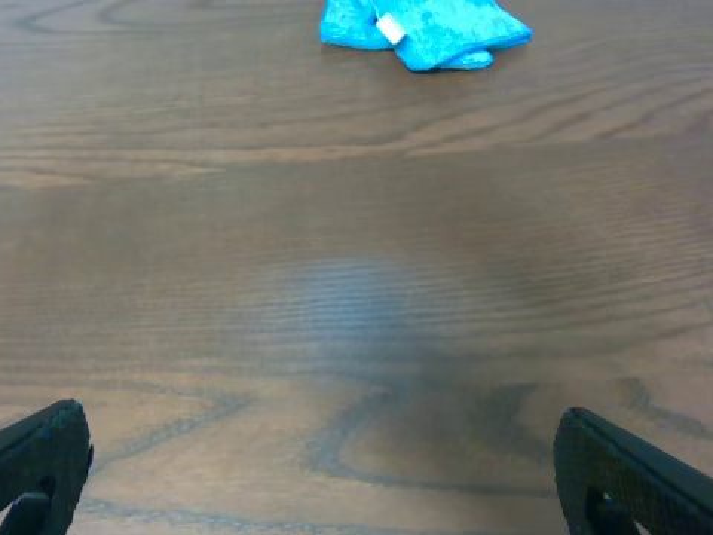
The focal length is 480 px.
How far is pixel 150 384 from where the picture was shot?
11.01 inches

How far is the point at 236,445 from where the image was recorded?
262 mm

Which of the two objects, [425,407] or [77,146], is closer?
[425,407]

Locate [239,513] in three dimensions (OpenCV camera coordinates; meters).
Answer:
(-0.060, 0.127, 0.244)

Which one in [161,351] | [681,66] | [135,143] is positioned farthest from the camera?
[681,66]

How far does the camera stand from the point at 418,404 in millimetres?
273

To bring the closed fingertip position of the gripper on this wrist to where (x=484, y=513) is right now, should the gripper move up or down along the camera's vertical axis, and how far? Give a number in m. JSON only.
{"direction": "down", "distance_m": 0.088}

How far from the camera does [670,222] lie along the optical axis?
0.334m

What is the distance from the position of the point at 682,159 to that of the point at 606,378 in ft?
0.612

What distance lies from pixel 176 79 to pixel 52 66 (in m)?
0.137

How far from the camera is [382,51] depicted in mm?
440

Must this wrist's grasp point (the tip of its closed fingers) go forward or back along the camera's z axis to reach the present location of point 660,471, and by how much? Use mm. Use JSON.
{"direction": "back", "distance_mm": 23}

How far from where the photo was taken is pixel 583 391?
0.906 ft

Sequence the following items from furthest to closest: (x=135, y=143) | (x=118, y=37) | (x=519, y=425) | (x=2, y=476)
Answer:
1. (x=118, y=37)
2. (x=135, y=143)
3. (x=519, y=425)
4. (x=2, y=476)

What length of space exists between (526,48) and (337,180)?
0.221 meters

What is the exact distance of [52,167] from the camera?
1.234ft

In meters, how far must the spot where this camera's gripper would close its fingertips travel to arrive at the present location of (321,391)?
0.186

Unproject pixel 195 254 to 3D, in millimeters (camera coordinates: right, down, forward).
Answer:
(-113, -9, 328)

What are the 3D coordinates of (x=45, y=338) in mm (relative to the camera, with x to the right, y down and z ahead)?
(-202, 46, 296)

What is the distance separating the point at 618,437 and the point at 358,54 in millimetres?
422

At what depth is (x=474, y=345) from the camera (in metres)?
0.291

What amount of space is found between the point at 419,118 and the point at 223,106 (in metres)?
0.167

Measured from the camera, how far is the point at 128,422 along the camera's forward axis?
0.268 meters

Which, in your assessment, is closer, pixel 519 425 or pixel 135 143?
pixel 519 425

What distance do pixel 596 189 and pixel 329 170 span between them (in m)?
0.190

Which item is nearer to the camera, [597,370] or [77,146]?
[597,370]

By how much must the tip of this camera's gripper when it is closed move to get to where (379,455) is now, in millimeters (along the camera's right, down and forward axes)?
(20, 66, 164)
